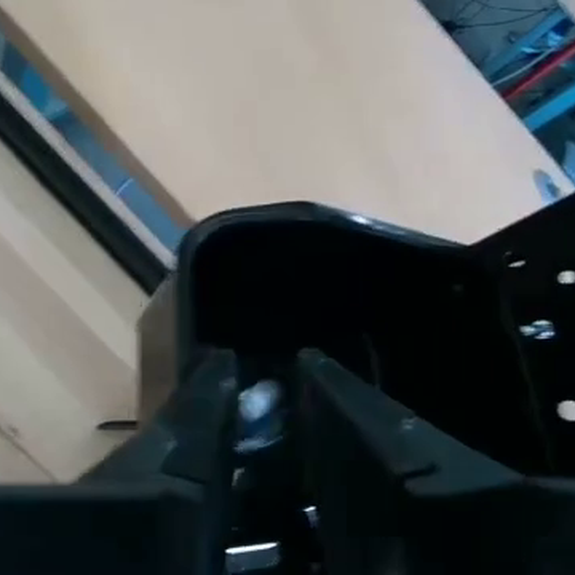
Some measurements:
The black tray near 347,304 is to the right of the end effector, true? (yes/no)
yes

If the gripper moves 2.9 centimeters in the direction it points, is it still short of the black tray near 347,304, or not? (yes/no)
yes

